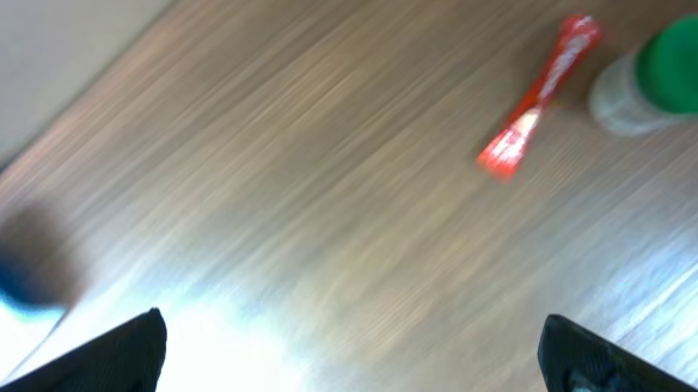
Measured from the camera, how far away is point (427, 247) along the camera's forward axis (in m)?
0.358

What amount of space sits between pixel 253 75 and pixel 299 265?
191mm

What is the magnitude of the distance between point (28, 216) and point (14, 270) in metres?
0.056

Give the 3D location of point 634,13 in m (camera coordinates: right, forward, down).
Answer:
(0.264, 0.350, -0.168)

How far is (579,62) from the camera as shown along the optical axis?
0.351m

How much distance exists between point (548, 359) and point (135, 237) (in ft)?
1.285

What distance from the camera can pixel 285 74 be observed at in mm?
378

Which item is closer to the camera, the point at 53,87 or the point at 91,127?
the point at 53,87

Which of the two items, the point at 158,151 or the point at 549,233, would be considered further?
the point at 158,151

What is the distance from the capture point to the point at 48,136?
0.398m

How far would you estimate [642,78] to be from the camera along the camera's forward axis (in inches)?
10.23

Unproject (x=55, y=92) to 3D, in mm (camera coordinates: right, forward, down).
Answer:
(-286, 375, -101)

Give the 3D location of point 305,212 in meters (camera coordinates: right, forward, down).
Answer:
(-0.041, 0.370, 0.015)

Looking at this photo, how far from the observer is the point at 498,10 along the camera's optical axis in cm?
36.2

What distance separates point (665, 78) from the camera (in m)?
0.245

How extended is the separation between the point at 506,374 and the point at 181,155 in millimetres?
368

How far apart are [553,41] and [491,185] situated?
148 millimetres

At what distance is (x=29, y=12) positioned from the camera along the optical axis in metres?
0.299

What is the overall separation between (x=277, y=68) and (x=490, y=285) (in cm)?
28.7

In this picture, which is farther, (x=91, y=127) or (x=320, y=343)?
(x=91, y=127)

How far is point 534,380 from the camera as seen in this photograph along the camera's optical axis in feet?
1.125
